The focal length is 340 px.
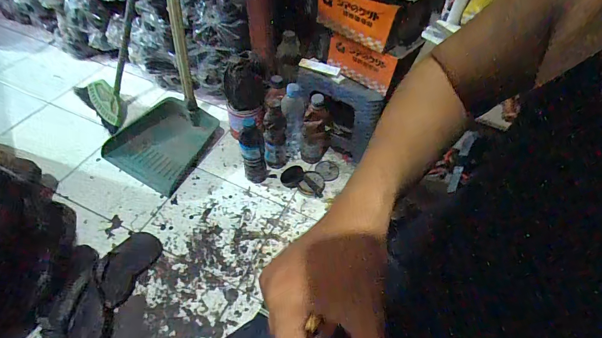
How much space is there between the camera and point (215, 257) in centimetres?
81.1

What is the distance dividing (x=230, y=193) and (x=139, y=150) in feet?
1.007

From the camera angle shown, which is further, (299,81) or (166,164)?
(166,164)

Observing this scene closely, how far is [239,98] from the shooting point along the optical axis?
3.343 ft

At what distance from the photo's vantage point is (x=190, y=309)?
0.740m

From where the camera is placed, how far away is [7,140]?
3.276ft

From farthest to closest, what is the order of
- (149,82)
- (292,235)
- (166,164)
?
1. (149,82)
2. (166,164)
3. (292,235)

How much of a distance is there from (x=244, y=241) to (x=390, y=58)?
561mm

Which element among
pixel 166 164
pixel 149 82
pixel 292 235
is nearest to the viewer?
pixel 292 235

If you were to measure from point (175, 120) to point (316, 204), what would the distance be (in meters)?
0.488

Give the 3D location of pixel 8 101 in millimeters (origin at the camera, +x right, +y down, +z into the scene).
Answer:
(-988, -228, 1149)

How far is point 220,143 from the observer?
39.59 inches

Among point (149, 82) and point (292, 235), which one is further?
point (149, 82)

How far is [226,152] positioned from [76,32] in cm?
71.0

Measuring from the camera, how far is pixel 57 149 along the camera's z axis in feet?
3.238

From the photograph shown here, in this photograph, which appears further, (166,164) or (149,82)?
(149,82)

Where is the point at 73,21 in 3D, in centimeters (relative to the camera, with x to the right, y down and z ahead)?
(-75.7, -49.0, 113.0)

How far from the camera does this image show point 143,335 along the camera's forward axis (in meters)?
0.702

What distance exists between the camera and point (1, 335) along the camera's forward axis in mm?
662

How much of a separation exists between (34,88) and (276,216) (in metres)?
0.970

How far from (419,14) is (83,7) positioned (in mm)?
1019

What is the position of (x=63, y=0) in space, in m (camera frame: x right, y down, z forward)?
(-0.756, -0.537, 1.083)

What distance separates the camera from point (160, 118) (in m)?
1.010
